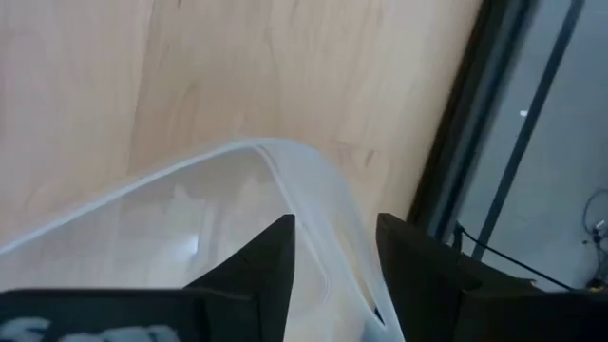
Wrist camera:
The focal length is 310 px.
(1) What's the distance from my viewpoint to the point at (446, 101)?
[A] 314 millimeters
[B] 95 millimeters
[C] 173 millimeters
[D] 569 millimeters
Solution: C
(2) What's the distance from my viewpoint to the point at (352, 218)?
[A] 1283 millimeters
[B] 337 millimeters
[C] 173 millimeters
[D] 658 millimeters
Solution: C
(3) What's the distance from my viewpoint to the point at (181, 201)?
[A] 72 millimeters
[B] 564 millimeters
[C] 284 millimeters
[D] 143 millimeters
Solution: D
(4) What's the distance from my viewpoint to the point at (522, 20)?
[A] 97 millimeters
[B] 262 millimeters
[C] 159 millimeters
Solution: C
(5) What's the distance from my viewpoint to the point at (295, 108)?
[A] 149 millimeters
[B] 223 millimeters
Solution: A
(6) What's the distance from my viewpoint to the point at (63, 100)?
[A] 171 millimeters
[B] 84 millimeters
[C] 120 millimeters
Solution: C
